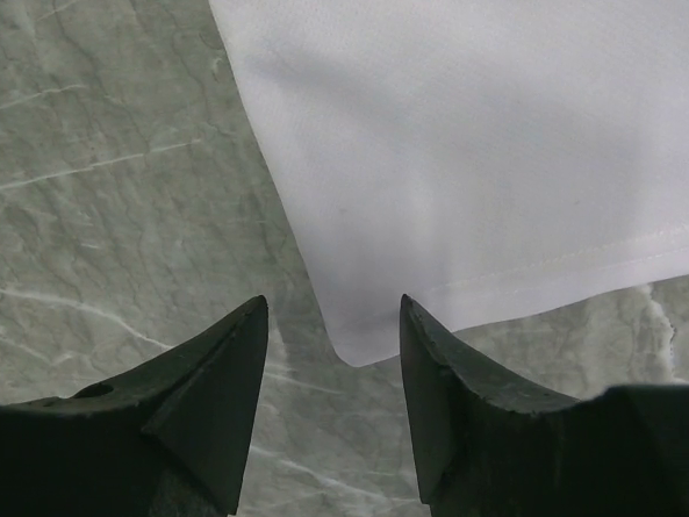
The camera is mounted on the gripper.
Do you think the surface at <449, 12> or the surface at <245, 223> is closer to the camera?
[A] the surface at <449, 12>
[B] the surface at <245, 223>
[A] the surface at <449, 12>
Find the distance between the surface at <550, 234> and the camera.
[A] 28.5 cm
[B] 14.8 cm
[B] 14.8 cm
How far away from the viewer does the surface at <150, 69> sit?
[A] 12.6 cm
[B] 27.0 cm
[A] 12.6 cm
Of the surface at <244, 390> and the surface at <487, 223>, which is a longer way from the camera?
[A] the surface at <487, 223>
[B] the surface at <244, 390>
[A] the surface at <487, 223>
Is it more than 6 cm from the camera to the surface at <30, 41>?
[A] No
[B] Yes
[B] Yes
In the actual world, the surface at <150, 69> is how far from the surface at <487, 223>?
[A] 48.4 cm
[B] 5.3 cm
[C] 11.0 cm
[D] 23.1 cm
[C] 11.0 cm
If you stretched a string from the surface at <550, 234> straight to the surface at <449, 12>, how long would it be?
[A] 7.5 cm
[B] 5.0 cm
[A] 7.5 cm
